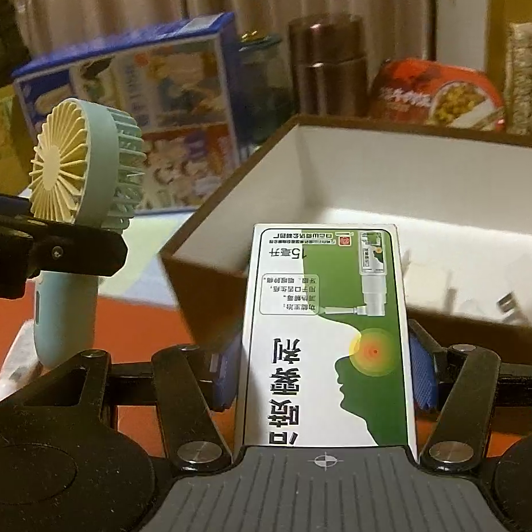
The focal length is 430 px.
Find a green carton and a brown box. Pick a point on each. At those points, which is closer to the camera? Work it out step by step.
Green carton: at (326, 345), depth ≈ 11.8 cm
Brown box: at (441, 150), depth ≈ 41.6 cm
Depths: 11.8 < 41.6
Closer: green carton
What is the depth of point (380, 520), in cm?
4.5
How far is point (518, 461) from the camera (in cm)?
5.2
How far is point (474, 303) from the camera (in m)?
0.371
